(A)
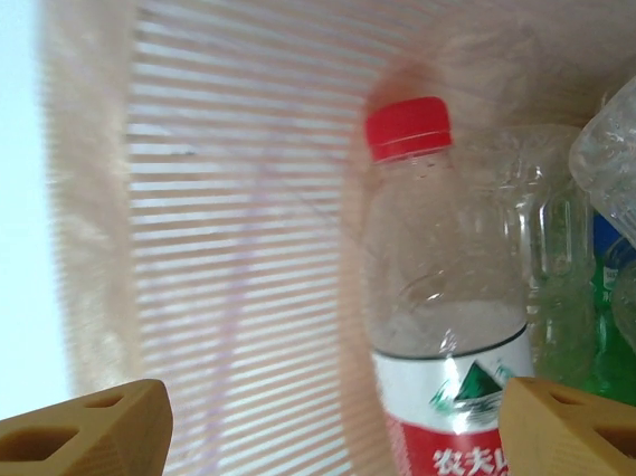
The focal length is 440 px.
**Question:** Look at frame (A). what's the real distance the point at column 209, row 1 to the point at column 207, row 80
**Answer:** 1 inch

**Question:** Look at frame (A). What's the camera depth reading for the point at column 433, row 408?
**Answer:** 6 inches

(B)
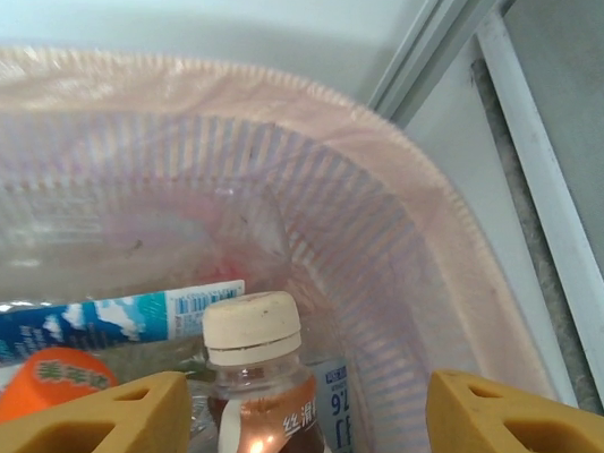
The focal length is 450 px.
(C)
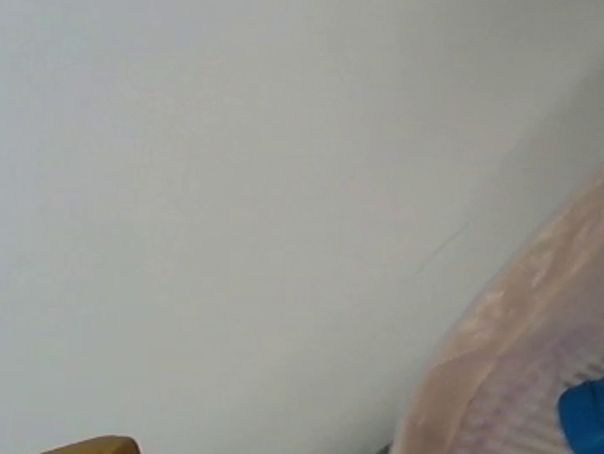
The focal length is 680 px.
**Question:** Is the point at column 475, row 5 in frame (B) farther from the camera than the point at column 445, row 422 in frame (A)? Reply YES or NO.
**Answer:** YES

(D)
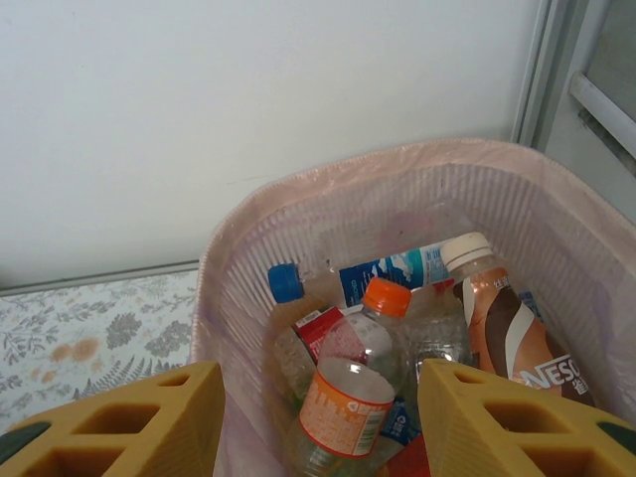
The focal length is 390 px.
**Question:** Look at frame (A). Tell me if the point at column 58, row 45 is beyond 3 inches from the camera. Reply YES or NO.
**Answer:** YES

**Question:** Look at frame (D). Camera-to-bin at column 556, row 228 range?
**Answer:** 10 inches

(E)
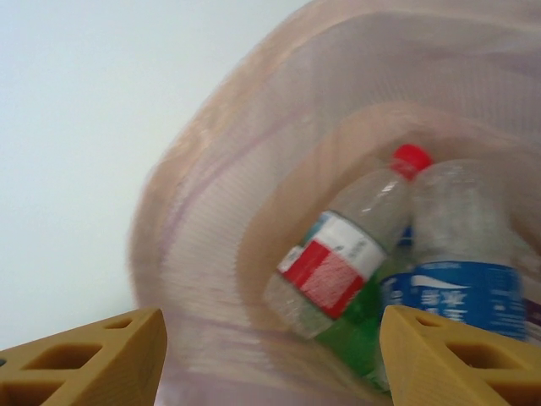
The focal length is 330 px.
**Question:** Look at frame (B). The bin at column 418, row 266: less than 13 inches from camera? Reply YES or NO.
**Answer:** YES

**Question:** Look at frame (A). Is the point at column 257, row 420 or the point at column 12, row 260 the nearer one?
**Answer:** the point at column 12, row 260

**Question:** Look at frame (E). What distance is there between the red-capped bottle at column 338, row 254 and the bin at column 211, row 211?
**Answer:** 4 inches

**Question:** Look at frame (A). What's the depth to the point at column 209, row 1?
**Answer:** 4 inches

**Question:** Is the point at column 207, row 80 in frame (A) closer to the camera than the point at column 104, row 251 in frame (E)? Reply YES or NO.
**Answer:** YES

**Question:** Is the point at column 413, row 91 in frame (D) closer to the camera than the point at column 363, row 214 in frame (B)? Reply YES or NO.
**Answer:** NO

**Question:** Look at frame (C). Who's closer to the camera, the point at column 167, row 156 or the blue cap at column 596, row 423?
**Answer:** the blue cap at column 596, row 423

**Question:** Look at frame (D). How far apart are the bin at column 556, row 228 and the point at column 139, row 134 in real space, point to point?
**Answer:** 20 inches

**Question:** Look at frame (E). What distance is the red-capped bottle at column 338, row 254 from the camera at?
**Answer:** 10 inches

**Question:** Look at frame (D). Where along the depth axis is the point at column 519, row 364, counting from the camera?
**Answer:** 9 inches

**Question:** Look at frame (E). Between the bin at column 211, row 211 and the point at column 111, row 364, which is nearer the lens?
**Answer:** the point at column 111, row 364

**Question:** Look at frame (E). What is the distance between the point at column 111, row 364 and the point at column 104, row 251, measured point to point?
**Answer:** 23 inches

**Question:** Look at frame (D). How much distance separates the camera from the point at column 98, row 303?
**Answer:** 26 inches

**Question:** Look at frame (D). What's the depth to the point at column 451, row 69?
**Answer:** 19 inches

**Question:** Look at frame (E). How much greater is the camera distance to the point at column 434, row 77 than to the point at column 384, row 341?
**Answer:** 5 inches

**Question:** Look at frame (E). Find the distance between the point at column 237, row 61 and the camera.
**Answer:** 18 inches

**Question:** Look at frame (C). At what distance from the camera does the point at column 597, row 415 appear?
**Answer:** 9 inches

